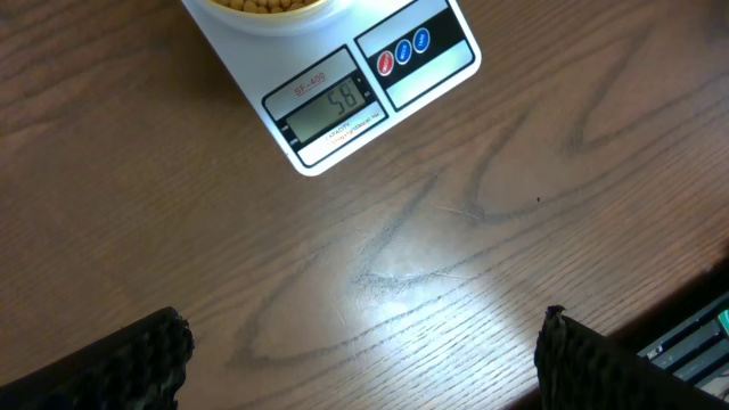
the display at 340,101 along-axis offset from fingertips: 18.3 cm
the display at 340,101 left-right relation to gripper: Left
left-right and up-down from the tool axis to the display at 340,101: Left by 1.8 cm / up by 2.6 cm
